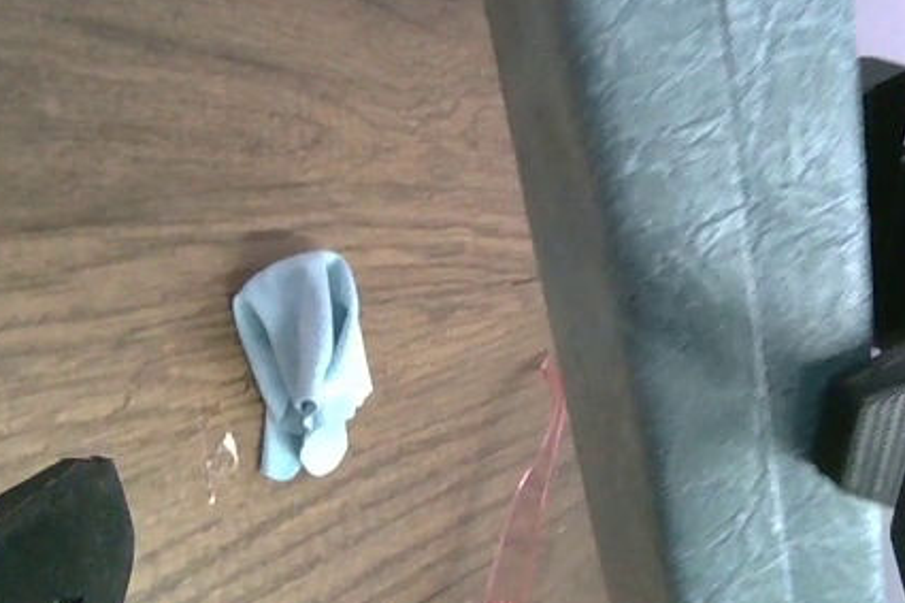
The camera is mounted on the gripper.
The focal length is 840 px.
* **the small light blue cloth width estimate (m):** 0.041
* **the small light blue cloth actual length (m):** 0.082
